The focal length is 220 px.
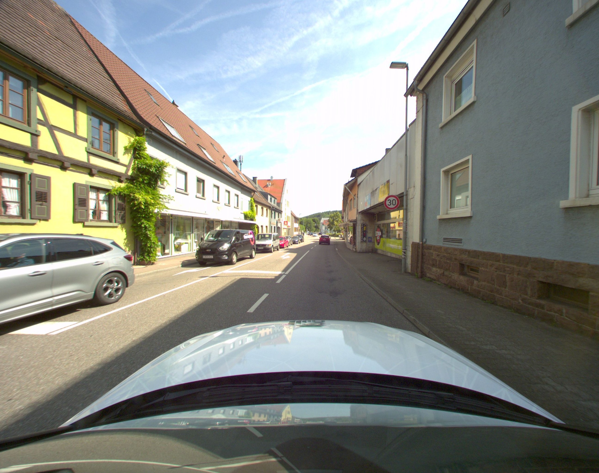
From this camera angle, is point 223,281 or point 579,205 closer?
point 579,205

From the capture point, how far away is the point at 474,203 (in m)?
5.49

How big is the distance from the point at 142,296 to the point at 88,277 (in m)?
1.35

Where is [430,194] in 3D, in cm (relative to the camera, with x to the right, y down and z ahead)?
(426, -136, 756)

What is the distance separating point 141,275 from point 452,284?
8468mm

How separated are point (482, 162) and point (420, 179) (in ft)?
9.47

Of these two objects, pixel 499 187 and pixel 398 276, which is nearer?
pixel 499 187

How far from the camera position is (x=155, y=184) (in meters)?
11.2

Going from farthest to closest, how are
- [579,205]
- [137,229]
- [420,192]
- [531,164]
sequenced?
[137,229], [420,192], [531,164], [579,205]

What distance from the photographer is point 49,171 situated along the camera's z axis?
7.36 metres

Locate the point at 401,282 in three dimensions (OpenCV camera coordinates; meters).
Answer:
(3.06, 1.46, 7.01)

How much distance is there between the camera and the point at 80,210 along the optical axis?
8.23 m

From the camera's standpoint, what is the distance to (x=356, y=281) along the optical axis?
25.7ft

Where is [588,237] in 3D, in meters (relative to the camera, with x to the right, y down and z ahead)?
(4.04, 0.02, 3.18)

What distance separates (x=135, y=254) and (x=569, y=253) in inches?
352

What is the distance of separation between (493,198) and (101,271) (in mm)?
8698

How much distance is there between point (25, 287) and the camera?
359 centimetres

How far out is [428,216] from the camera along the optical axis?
768 cm

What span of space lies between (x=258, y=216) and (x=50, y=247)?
78.9ft

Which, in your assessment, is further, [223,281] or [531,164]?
[223,281]

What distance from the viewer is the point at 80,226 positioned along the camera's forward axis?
8310 mm

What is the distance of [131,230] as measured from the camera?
10.4 metres

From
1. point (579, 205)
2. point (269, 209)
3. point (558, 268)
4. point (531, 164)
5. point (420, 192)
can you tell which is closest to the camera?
point (579, 205)
